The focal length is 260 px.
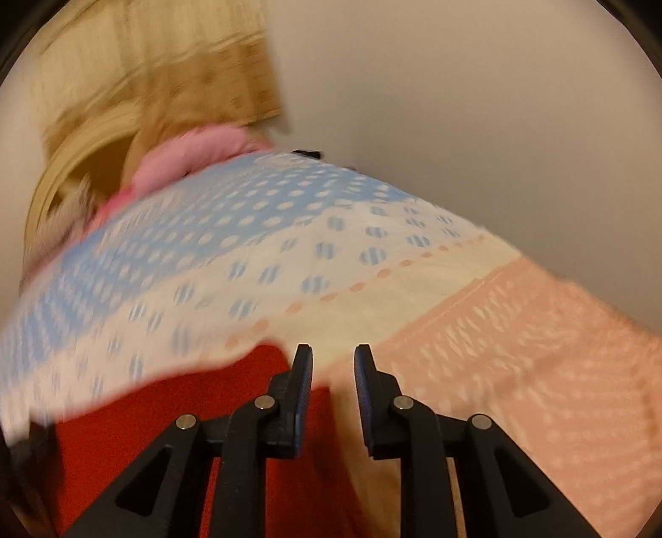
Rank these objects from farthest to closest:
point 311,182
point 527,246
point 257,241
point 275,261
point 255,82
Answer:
point 255,82, point 527,246, point 311,182, point 257,241, point 275,261

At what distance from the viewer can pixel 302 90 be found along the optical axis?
1.377m

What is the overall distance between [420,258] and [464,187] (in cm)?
109.6

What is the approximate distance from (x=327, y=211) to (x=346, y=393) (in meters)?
0.279

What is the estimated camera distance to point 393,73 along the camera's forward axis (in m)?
1.078

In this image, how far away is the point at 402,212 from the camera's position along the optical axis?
36.3cm

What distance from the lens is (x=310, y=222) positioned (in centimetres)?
36.2

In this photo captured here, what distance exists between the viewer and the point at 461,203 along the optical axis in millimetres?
1189

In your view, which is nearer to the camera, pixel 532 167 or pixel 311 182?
pixel 311 182

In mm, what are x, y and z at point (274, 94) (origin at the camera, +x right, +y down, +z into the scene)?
(-332, -1036, 1272)

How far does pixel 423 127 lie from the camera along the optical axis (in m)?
1.142

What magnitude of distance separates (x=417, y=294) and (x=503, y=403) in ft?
0.401

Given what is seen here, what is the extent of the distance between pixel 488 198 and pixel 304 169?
90.0 cm

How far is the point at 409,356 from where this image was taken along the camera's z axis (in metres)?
0.173

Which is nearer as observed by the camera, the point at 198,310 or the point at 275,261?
the point at 198,310

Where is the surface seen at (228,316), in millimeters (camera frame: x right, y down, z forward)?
(-98, 45, 235)

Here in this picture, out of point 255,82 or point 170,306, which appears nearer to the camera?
point 170,306

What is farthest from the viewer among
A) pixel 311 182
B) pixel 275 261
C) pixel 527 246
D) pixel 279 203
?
pixel 527 246

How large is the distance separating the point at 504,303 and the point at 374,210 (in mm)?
228

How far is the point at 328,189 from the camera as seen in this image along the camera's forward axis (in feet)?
1.515

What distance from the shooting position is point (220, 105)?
3.742 ft

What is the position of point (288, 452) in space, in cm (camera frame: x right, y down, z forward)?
(-1.2, 4.9, 5.7)

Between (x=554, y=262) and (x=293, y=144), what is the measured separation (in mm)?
1595
